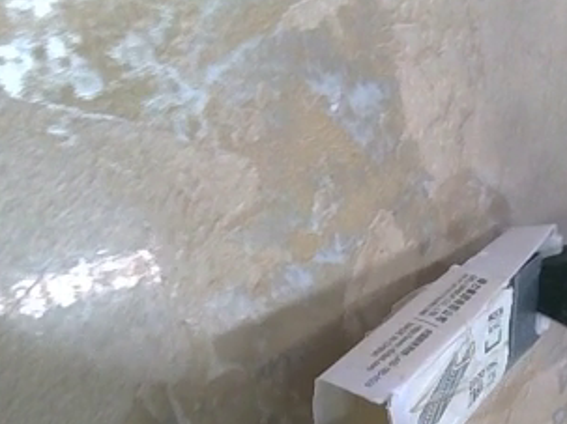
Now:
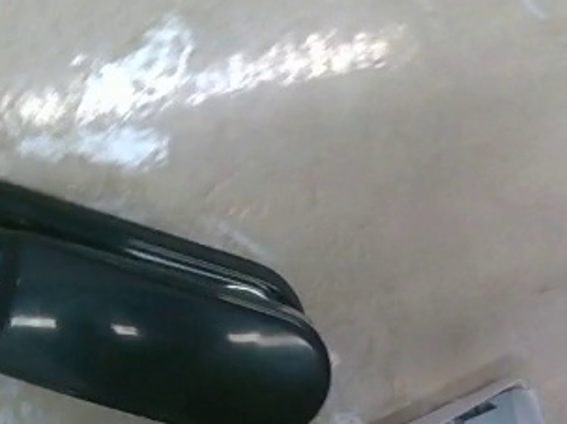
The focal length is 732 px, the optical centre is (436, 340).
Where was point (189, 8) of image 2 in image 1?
out of view
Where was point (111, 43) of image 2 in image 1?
out of view
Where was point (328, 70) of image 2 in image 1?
out of view
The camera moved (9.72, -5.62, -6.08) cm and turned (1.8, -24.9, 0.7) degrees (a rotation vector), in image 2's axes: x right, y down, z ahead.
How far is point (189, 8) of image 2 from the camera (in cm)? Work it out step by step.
In image 1: out of view, so can't triangulate
Depth by eye ≈ 18.2 cm
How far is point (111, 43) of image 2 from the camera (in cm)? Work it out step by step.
In image 1: out of view, so can't triangulate
Depth by eye ≈ 17.6 cm
